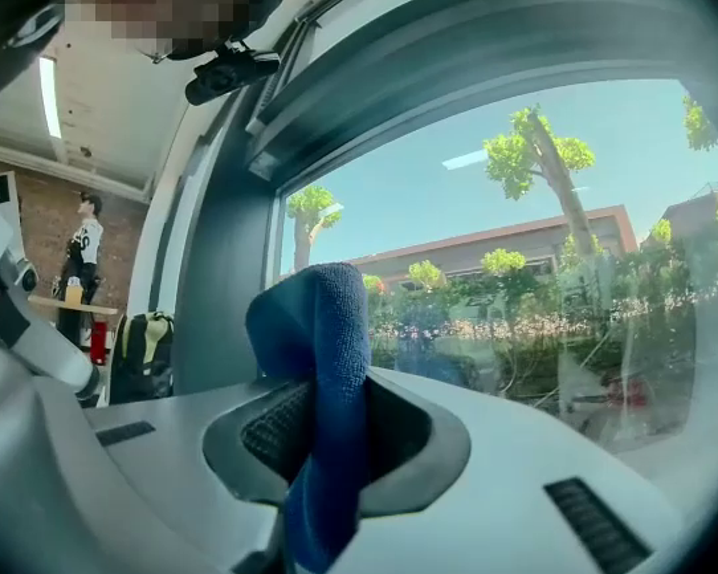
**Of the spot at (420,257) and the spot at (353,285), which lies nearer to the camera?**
The spot at (353,285).

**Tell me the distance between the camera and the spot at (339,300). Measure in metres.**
0.101 metres.

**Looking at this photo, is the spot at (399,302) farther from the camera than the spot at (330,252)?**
Nope.

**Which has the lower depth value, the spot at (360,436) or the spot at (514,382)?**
The spot at (360,436).

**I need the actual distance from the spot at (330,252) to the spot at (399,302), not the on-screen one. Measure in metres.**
0.123 metres.

